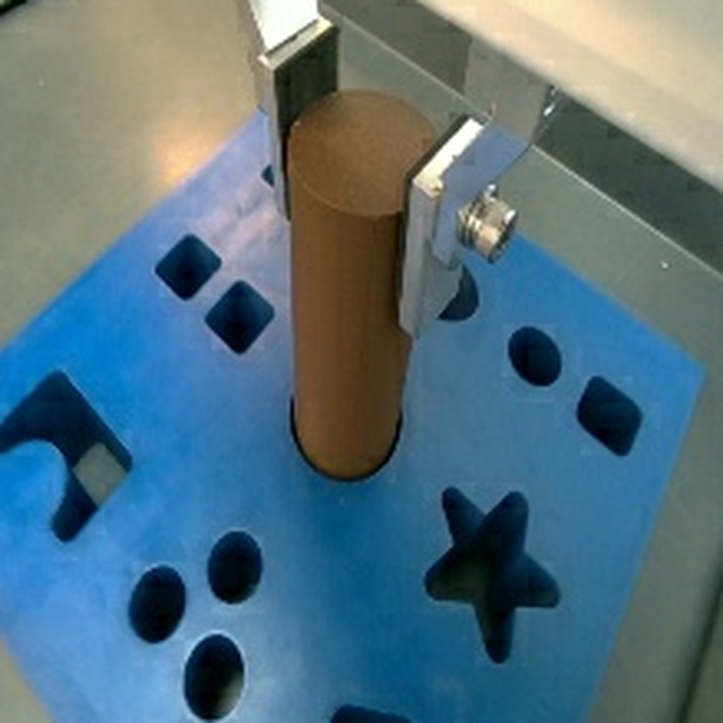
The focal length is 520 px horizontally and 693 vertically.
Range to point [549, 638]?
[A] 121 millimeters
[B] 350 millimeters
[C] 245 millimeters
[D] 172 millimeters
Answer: [D] 172 millimeters
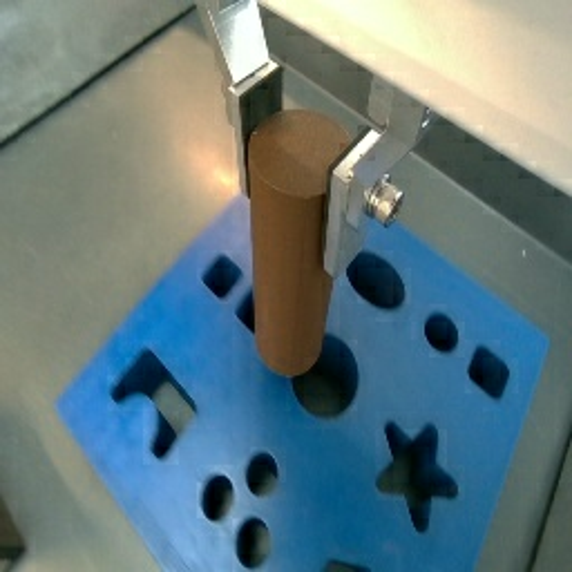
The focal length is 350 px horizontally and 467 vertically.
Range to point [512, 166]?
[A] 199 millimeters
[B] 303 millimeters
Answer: [B] 303 millimeters
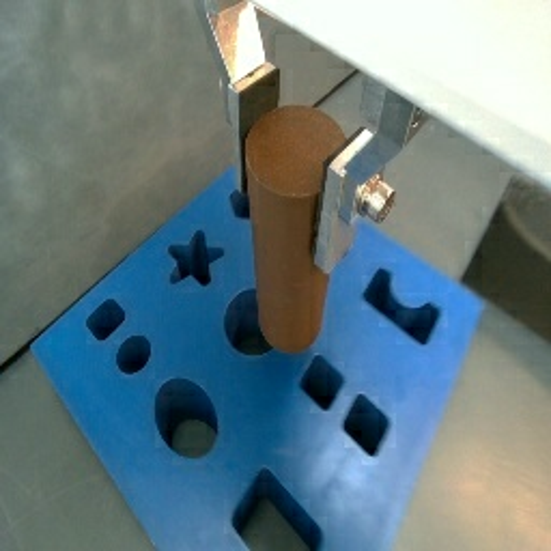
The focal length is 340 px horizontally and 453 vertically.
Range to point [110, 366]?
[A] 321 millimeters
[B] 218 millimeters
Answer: [B] 218 millimeters
